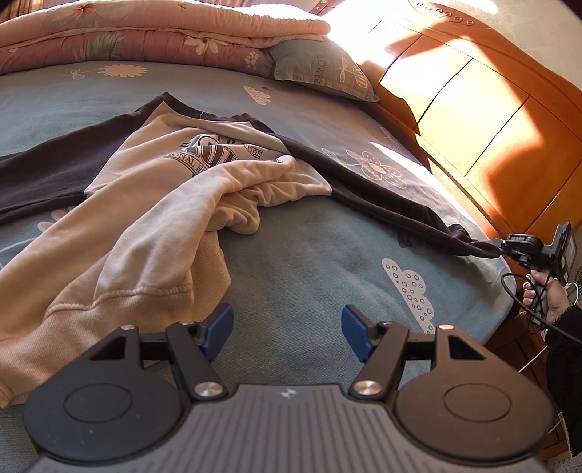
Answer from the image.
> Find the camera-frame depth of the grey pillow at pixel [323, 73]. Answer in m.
The z-distance from the camera to the grey pillow at pixel [323, 73] is 0.806 m.
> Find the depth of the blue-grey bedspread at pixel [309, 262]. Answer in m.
The z-distance from the camera to the blue-grey bedspread at pixel [309, 262] is 0.320 m.
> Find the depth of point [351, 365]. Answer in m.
The z-distance from the camera to point [351, 365] is 0.249 m.
